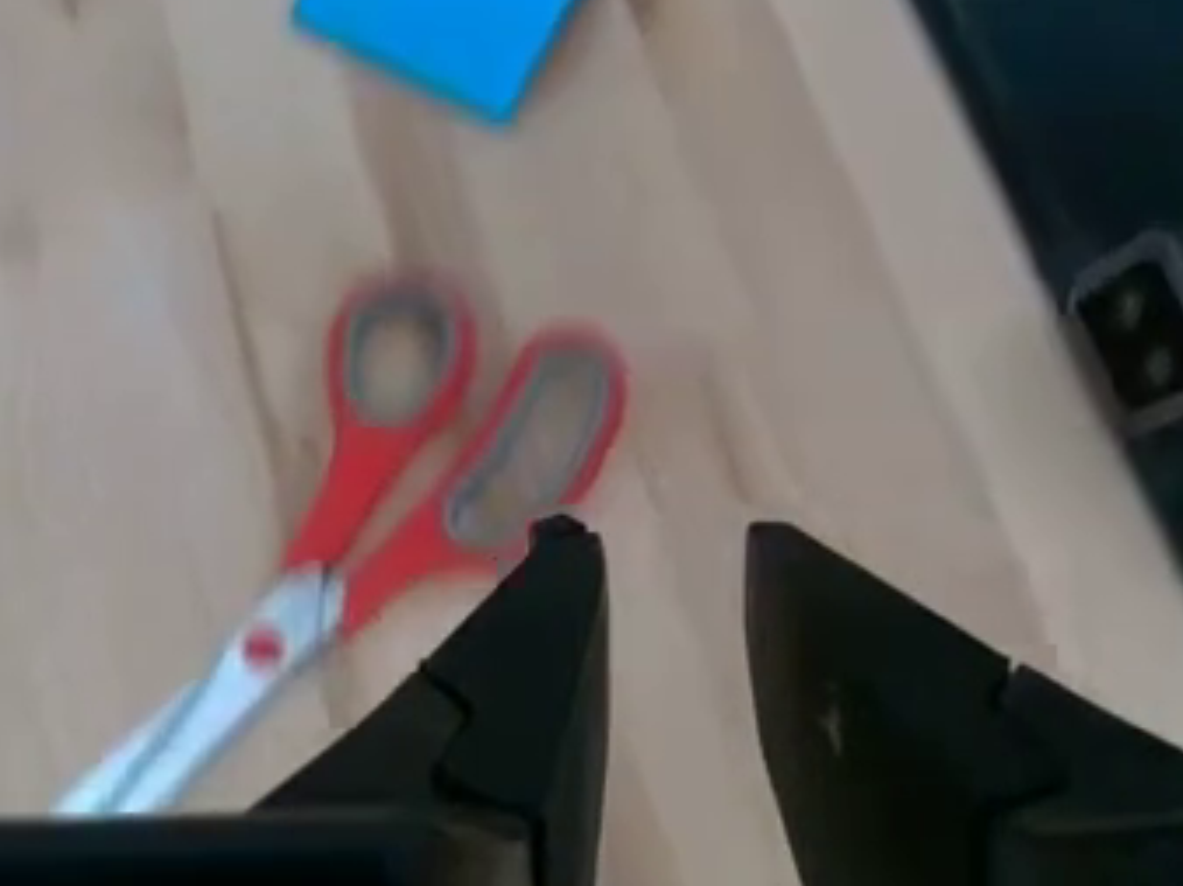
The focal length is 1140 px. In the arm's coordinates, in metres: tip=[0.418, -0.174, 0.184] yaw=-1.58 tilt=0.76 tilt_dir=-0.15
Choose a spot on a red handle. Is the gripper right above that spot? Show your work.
Red handle: at (379, 443)
Where the gripper would land: (509, 730)
Offset right in the picture ≈ -0.037 m
Offset up in the picture ≈ 0.072 m
Picture right, in the arm's axes = (cos(yaw), sin(yaw)) = (cos(-1.58), sin(-1.58)) = (-0.009, -1.000)
Picture up, in the arm's axes = (-sin(yaw), cos(yaw)) = (1.000, -0.009)
Move = offset right × picture right + offset up × picture up = -0.037 × (-0.009, -1.000) + 0.072 × (1.000, -0.009) = (0.072, 0.036) m
Target = tip + move = (0.418, -0.174) + (0.072, 0.036) = (0.490, -0.138) m
Length of the move = √(0.072² + 0.036²) = 0.080 m
Lined up (within 0.02 m)? 0.080 ≥ 0.02, so no
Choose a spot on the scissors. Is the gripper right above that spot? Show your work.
Scissors: at (463, 530)
Where the gripper would land: (509, 730)
Offset right in the picture ≈ -0.013 m
Offset up in the picture ≈ 0.049 m
Picture right, in the arm's axes = (cos(yaw), sin(yaw)) = (cos(-1.58), sin(-1.58)) = (-0.009, -1.000)
Picture up, in the arm's axes = (-sin(yaw), cos(yaw)) = (1.000, -0.009)
Move = offset right × picture right + offset up × picture up = -0.013 × (-0.009, -1.000) + 0.049 × (1.000, -0.009) = (0.049, 0.013) m
Target = tip + move = (0.418, -0.174) + (0.049, 0.013) = (0.467, -0.161) m
Length of the move = √(0.049² + 0.013²) = 0.051 m
Lined up (within 0.02 m)? 0.051 ≥ 0.02, so no
